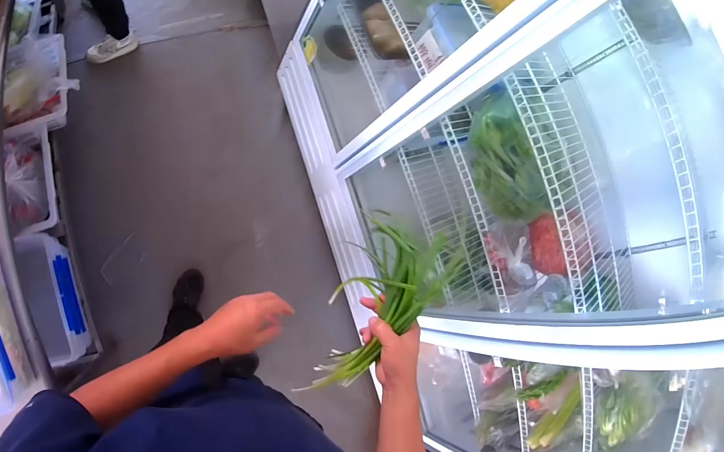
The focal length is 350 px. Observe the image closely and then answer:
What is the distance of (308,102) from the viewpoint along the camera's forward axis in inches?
50.86

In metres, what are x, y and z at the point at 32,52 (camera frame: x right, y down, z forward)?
(-1.141, -0.578, 0.677)

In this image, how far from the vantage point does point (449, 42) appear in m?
0.731

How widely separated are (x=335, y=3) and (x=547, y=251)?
1060 mm

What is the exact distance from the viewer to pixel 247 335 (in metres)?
0.431

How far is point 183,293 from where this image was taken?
119.6 centimetres

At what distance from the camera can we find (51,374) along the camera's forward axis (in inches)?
18.62

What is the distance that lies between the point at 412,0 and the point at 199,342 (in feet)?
3.001

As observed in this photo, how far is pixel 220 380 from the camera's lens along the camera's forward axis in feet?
1.623

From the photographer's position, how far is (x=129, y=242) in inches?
48.43

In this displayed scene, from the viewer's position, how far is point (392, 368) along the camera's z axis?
1.577ft

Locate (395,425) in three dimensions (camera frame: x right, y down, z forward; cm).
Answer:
(5.9, 30.5, 46.8)

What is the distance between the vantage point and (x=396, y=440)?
1.488 ft

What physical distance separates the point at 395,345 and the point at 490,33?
0.568 metres

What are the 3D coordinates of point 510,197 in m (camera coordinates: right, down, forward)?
(0.372, -0.062, 0.812)
